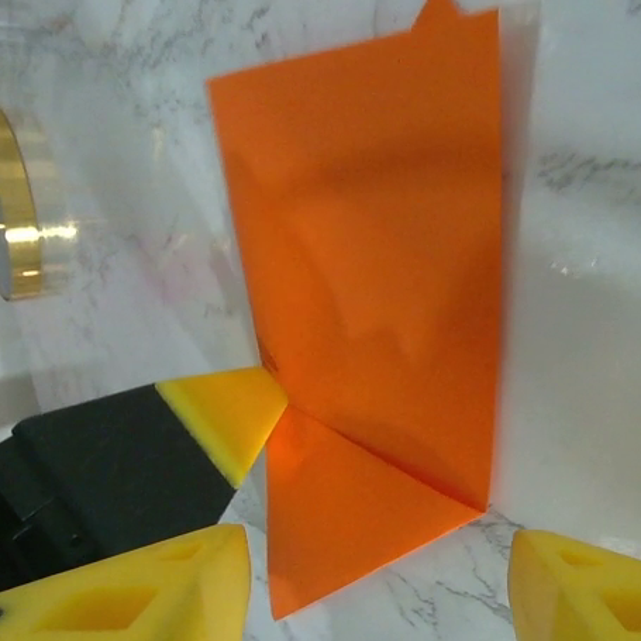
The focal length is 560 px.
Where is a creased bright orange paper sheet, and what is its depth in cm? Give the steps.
Pixel: (364, 154)
Endpoints: (353, 46), (413, 548)
Size in the image = √((413 - 353)² + (548 - 46)²) = 506 px
Physical size ≈ 12.3 cm
Distance = focal length × physical size / size in the image = 560 × 12.3 / 506 = 13.6 cm
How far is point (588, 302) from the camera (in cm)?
9.8
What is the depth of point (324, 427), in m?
0.169
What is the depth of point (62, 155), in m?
0.324
